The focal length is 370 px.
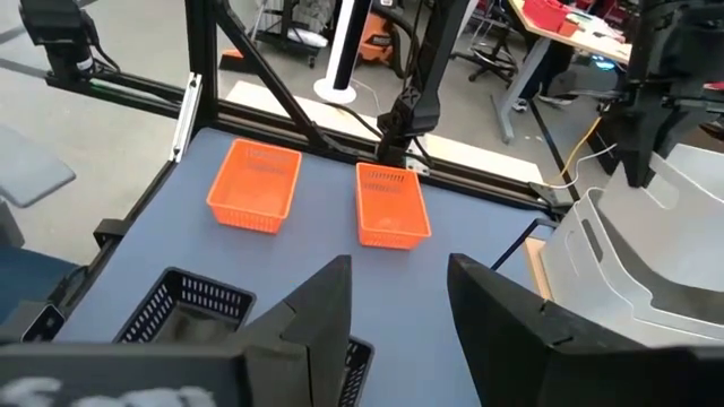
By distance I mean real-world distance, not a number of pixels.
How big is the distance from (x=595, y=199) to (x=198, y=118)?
64.6 cm

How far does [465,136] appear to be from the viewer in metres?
2.421

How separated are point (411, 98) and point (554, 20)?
1.887m

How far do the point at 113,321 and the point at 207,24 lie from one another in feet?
1.447

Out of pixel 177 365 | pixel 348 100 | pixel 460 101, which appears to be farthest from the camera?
pixel 460 101

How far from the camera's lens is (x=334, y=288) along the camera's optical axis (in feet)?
0.259

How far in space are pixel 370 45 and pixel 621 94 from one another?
105.31 inches

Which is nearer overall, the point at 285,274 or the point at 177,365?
the point at 177,365

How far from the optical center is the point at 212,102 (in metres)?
0.667

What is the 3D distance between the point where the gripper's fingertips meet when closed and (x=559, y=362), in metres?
0.058

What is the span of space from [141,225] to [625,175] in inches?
23.80

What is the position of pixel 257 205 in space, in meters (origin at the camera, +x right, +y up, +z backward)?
(-0.171, 0.000, -0.588)

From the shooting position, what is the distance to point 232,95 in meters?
0.777

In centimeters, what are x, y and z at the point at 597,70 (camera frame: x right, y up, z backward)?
(20.9, 12.0, -32.2)

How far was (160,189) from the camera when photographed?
0.576 metres

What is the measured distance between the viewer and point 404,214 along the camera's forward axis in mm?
642

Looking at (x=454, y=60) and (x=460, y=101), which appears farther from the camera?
(x=454, y=60)

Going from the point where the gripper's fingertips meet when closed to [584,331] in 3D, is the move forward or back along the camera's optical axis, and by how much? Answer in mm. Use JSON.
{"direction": "back", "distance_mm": 48}

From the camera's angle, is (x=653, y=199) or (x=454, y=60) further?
(x=454, y=60)

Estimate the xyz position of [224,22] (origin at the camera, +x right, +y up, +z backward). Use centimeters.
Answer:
(-21.9, 28.9, -57.2)

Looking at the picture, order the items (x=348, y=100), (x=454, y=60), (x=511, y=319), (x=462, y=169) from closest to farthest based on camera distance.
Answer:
(x=511, y=319) < (x=462, y=169) < (x=348, y=100) < (x=454, y=60)

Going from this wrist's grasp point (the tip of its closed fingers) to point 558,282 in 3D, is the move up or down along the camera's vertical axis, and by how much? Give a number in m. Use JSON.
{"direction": "down", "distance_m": 0.070}

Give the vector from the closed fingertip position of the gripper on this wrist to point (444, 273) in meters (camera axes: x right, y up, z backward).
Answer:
(0.120, -0.091, -0.482)

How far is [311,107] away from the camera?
0.805 metres

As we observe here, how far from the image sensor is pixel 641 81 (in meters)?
0.314

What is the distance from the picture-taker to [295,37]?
267.0cm

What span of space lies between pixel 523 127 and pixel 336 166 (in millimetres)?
2419
